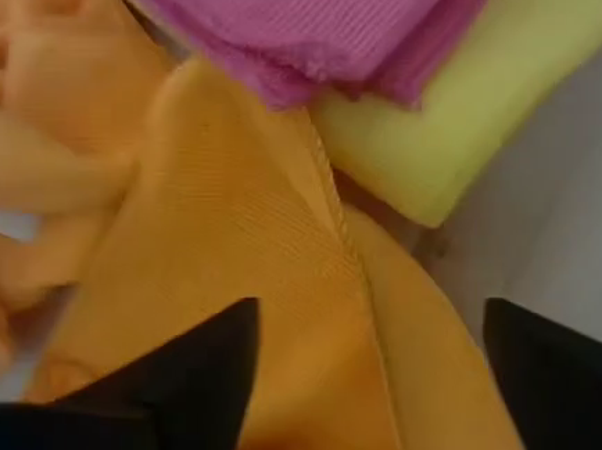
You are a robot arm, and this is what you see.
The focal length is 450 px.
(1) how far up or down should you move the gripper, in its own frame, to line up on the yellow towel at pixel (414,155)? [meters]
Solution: up 0.037
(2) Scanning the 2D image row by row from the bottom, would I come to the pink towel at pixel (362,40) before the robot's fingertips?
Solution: no
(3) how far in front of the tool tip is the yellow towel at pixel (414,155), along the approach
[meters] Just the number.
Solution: 0.021
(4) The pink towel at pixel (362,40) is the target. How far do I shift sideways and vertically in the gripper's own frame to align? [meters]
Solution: left 0.004, up 0.065
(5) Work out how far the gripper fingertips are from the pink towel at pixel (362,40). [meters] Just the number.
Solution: 0.070
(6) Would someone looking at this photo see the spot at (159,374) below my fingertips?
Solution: yes
